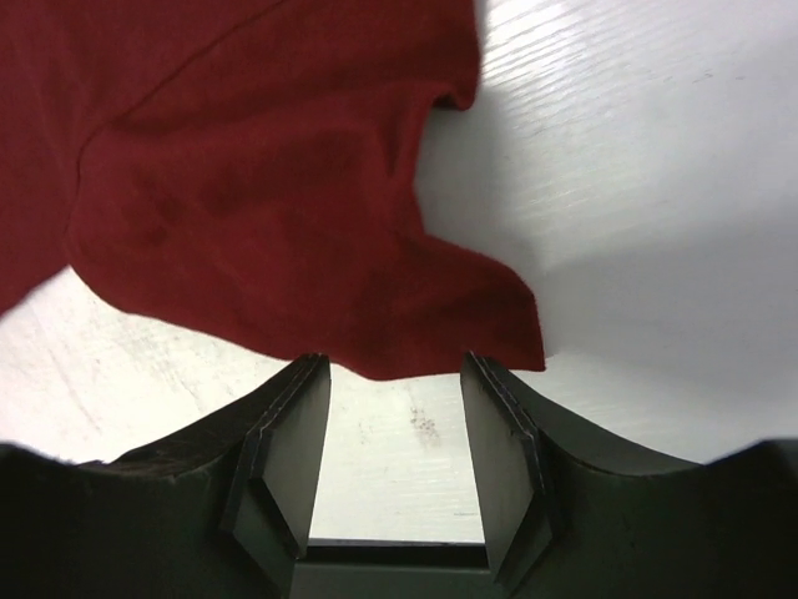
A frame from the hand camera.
Operator: With respect to the gripper, is the maroon cloth @ (212, 155) located on the left or on the right?
Robot: left
Operator: How far does the maroon cloth @ (212, 155) lie from the point of view of this shot? Round it.
Robot: 16 centimetres
